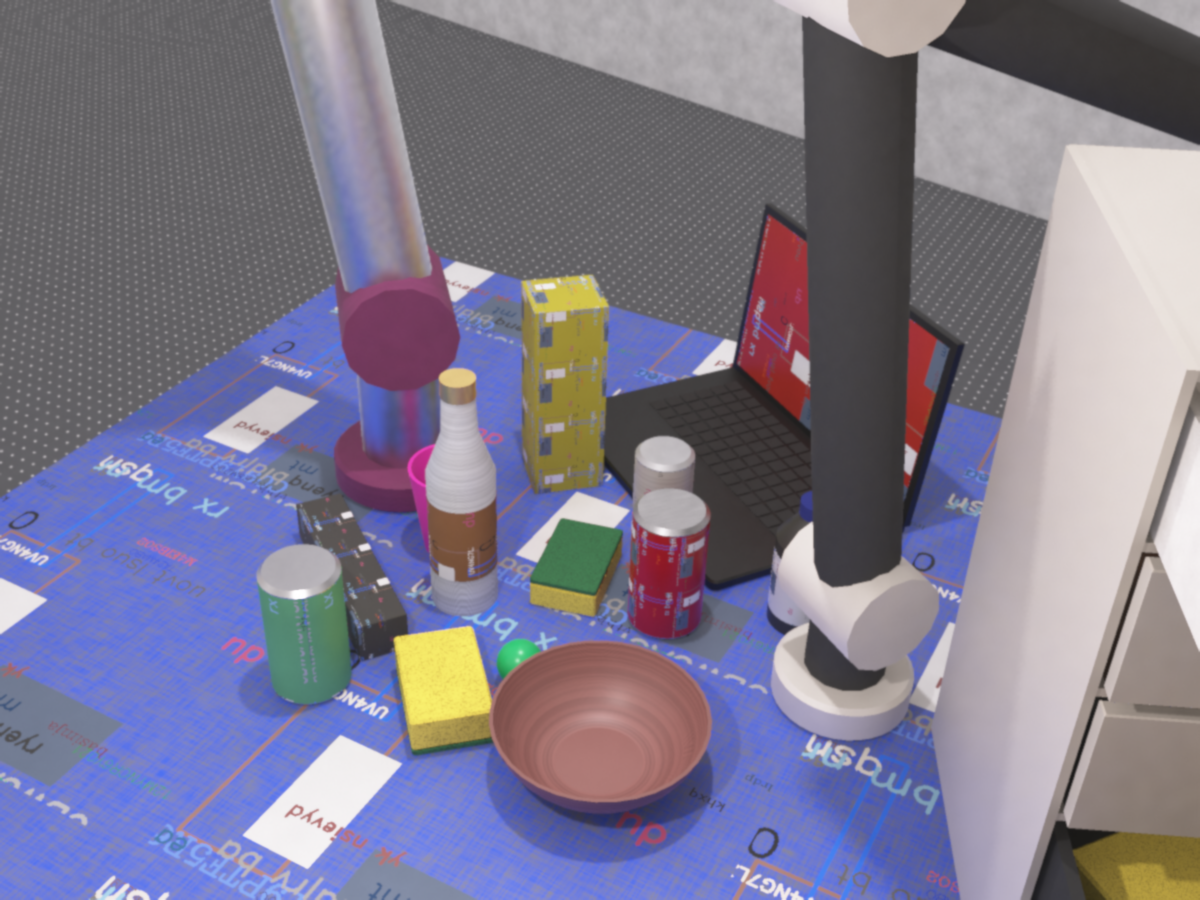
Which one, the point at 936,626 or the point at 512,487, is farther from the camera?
the point at 512,487

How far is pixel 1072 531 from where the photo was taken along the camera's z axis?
2.576 feet

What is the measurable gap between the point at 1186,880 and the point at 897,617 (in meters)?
0.29

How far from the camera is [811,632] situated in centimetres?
111.8

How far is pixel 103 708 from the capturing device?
112.6cm

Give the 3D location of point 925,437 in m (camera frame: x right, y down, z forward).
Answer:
(0.305, -0.012, 1.295)

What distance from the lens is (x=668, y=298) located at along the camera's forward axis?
10.743 ft

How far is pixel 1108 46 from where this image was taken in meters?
0.87

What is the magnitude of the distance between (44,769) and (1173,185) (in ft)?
2.97

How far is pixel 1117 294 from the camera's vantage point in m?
0.73

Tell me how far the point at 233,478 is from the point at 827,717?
64.9 centimetres

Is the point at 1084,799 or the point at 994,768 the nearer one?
the point at 1084,799

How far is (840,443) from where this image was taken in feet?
3.19

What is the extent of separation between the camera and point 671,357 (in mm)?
1615

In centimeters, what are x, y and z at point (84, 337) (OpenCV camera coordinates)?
(-113.8, -24.8, 304.7)

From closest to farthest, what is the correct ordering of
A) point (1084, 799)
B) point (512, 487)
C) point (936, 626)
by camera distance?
point (1084, 799) → point (936, 626) → point (512, 487)

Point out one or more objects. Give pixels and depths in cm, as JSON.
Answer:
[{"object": "box", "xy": [360, 576], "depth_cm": 121.1}]

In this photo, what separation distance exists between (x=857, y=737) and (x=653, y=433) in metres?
0.45
